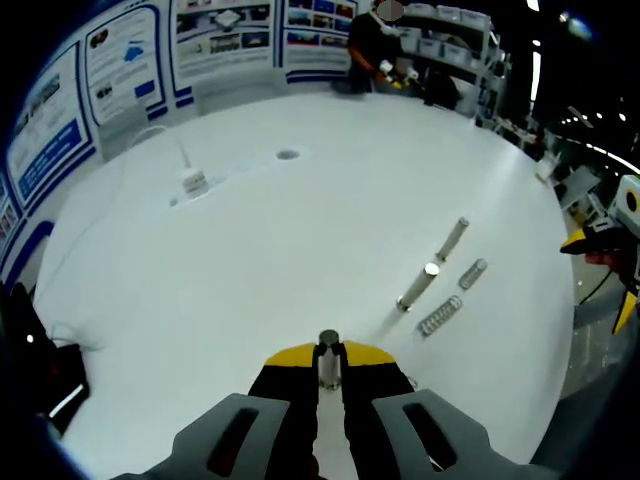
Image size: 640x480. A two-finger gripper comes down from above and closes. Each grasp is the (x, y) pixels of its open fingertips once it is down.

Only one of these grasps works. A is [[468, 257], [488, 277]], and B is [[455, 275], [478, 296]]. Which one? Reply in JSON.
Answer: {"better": "A", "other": "slips"}

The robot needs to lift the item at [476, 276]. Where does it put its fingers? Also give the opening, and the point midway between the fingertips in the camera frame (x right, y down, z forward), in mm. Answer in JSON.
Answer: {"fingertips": [[468, 259], [486, 279]], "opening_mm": 36, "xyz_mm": [188, 30, 208]}

